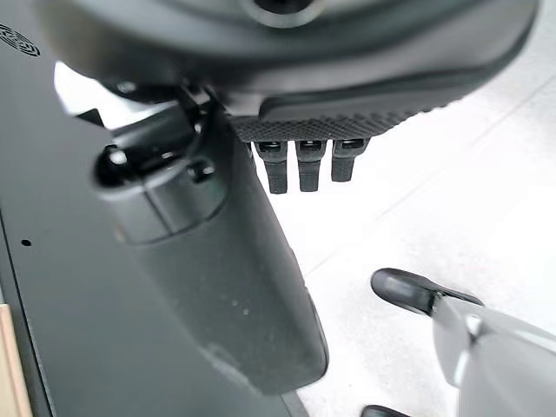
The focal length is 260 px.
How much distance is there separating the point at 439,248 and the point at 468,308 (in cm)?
22.8

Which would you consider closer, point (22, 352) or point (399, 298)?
point (22, 352)

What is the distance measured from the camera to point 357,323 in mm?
521

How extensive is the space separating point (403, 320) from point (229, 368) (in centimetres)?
50.9

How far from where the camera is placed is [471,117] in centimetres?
48.8

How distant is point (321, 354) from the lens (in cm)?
10.2

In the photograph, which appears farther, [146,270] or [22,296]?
[22,296]

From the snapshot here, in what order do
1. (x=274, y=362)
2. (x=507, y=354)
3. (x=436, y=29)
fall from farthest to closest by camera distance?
(x=507, y=354), (x=274, y=362), (x=436, y=29)

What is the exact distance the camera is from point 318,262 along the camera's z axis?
0.561 m

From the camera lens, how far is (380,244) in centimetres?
52.1

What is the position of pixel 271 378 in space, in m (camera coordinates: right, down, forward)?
(-0.001, 0.057, 0.091)

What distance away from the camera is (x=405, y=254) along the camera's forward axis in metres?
0.504

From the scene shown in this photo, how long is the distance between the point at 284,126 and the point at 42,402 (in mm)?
351

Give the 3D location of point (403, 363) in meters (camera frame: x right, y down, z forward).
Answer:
(0.242, 0.277, 0.487)

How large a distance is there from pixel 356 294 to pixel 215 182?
0.530 m

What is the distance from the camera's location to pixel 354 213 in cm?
54.4

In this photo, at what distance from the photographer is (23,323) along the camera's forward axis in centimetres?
27.8

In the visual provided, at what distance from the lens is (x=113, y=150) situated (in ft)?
0.186

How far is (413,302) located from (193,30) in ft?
1.803

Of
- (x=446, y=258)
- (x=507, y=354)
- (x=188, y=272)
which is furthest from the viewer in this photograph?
(x=446, y=258)

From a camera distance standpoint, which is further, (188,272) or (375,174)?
(375,174)

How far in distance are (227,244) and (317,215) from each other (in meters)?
0.520

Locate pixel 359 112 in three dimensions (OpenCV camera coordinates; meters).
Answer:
(0.020, -0.025, 0.062)
